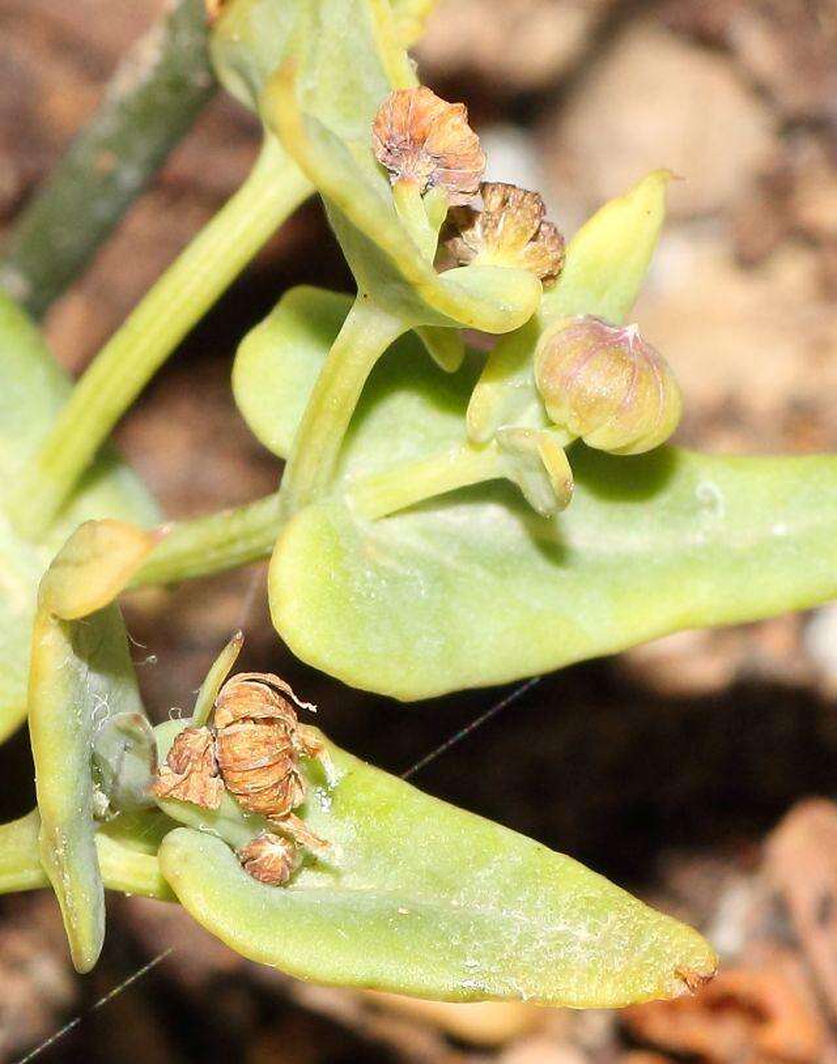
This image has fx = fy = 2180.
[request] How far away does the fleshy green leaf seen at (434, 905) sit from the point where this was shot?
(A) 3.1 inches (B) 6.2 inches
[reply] (A)
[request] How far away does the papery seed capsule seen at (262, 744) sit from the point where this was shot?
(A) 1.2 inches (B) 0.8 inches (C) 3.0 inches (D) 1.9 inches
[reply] (C)
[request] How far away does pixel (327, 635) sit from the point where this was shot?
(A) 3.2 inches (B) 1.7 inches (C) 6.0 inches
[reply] (A)
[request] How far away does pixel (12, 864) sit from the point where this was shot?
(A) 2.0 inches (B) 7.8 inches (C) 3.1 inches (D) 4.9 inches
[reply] (C)
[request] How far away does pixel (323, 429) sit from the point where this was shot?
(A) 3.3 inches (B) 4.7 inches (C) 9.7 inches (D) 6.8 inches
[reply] (A)
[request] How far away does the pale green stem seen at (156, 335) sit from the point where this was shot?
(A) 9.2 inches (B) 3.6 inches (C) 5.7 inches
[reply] (B)
